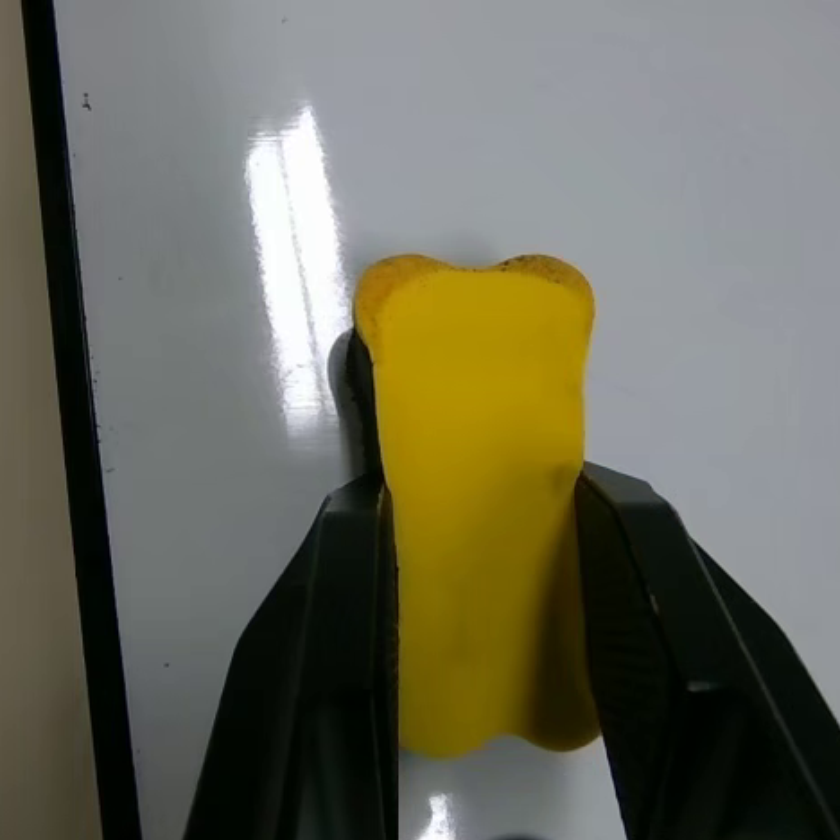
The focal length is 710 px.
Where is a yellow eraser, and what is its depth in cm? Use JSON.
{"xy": [478, 350], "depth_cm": 9.5}
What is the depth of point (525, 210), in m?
0.117
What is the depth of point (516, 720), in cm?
9.2
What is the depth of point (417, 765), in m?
0.098
